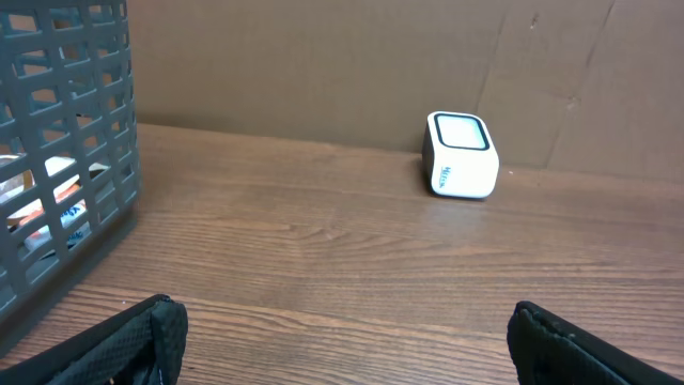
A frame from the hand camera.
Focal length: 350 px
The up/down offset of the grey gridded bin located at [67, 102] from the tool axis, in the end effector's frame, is 24 millimeters up.
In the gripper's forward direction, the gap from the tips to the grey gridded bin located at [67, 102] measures 171 millimeters.
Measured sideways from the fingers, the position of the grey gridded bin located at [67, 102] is 191 millimeters to the left.
